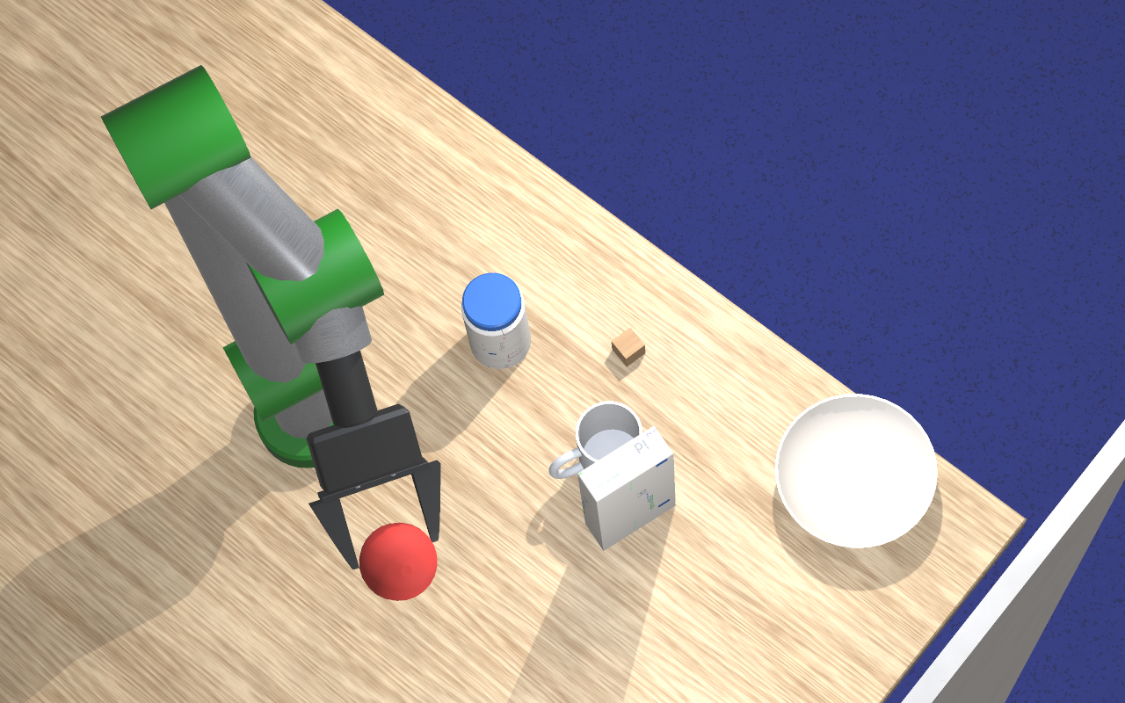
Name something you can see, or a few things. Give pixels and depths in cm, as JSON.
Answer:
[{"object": "jar", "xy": [496, 321], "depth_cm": 258.0}, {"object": "cube", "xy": [628, 347], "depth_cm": 267.1}]

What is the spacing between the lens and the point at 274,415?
99.08 inches

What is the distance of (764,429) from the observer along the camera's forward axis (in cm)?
265.8

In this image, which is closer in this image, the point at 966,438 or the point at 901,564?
the point at 901,564

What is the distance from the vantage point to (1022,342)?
3.507 metres

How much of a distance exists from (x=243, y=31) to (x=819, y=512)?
0.881m

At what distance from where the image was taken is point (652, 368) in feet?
8.821

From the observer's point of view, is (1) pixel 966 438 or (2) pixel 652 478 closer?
(2) pixel 652 478

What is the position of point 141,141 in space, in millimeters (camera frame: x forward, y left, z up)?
(1996, 342, 170)

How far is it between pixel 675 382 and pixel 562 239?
0.698 ft

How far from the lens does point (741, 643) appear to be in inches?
101.45

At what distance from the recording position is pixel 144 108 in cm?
200.8

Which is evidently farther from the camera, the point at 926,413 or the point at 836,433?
the point at 926,413

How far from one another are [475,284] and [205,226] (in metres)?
0.517

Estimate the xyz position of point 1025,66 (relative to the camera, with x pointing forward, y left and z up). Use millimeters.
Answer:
(3658, -690, 425)

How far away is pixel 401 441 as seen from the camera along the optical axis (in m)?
2.213

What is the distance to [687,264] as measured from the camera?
3577mm

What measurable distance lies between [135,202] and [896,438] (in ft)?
2.949
